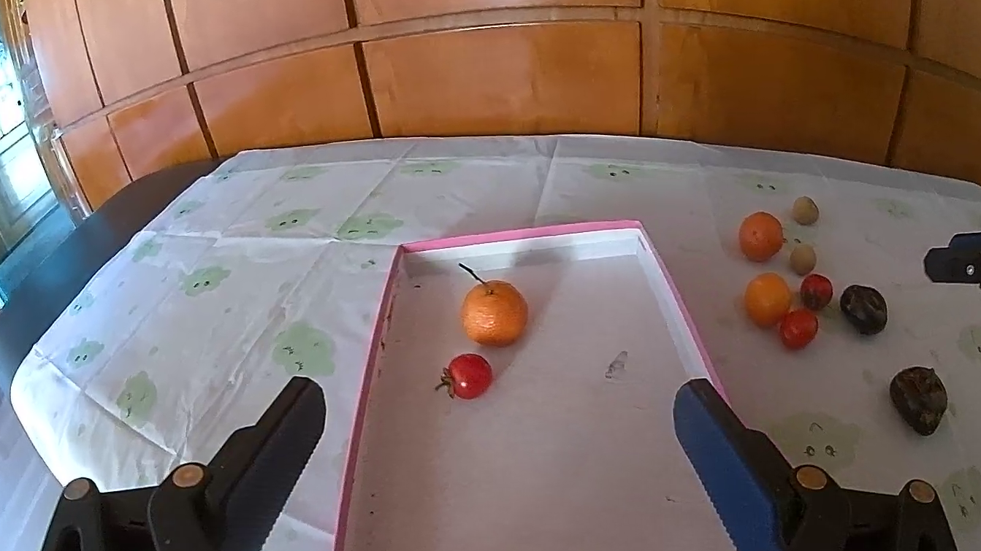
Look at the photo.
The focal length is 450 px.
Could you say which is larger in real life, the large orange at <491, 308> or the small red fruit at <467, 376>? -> The large orange.
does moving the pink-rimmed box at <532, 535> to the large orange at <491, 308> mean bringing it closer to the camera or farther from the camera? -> Farther.
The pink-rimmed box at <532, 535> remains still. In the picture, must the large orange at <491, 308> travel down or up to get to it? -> Down.
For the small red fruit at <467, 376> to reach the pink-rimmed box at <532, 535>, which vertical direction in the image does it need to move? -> Down.
